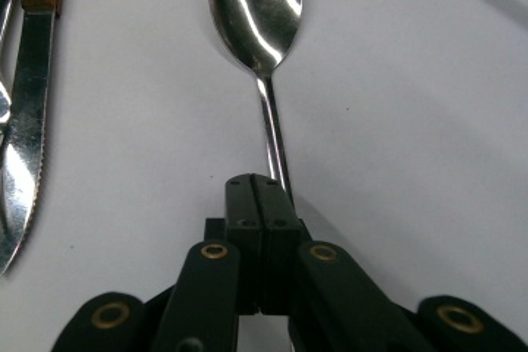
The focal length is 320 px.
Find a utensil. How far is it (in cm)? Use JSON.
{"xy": [25, 147], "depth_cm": 11.6}
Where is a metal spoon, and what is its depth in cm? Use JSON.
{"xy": [255, 24], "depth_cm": 11.9}
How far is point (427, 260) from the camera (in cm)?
9.7
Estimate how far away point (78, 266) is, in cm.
10.4
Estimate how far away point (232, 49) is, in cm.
12.1
